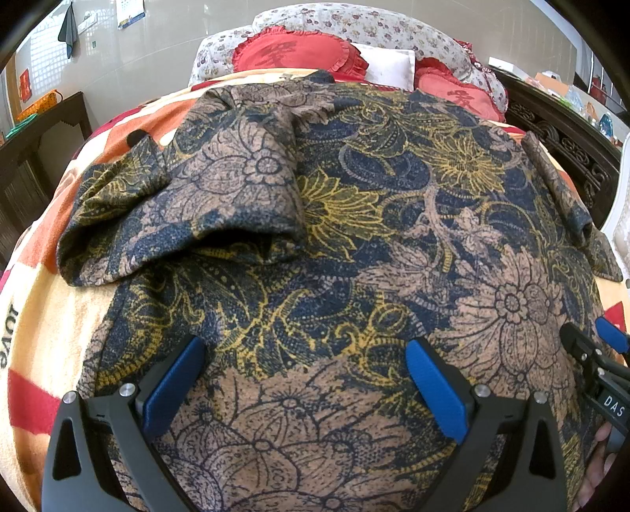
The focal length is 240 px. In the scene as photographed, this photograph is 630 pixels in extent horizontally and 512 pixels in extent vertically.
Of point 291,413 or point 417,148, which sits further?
point 417,148

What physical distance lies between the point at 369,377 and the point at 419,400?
1.00 inches

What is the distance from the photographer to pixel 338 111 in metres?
0.20

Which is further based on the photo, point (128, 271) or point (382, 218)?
point (382, 218)

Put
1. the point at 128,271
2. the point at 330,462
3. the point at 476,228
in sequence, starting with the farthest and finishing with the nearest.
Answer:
1. the point at 476,228
2. the point at 128,271
3. the point at 330,462

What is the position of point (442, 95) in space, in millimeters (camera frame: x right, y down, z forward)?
(467, -589, 560)

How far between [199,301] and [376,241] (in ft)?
0.34

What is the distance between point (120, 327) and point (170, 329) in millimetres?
28

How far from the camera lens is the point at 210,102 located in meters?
0.18

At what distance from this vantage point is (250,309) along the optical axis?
110mm

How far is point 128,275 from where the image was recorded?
10.9cm

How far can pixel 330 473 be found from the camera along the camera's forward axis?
67 mm

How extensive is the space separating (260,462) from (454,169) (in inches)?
9.76

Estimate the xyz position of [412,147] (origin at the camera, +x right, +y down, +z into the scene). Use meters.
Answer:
(0.099, -0.111, 0.185)

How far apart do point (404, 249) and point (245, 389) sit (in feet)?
0.37

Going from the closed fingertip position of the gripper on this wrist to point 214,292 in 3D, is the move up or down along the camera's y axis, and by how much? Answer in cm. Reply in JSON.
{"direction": "up", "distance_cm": 2.3}

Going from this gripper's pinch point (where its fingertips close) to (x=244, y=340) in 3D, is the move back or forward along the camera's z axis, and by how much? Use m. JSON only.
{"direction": "back", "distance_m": 0.029}

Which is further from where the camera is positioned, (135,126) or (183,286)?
(135,126)

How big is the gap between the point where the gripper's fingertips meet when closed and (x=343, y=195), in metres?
0.09

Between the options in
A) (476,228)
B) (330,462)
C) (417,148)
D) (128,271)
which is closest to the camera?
(330,462)

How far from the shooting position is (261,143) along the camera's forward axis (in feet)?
0.43

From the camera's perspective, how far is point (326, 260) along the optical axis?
0.423 feet

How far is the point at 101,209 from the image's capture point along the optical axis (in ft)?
0.37

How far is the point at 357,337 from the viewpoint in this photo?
0.336 ft

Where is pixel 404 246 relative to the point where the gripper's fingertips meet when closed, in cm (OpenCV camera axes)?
(6.0, -4.8, 0.6)

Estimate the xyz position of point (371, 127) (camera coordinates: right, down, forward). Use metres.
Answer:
(0.062, -0.132, 0.191)

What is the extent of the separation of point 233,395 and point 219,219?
0.07 m
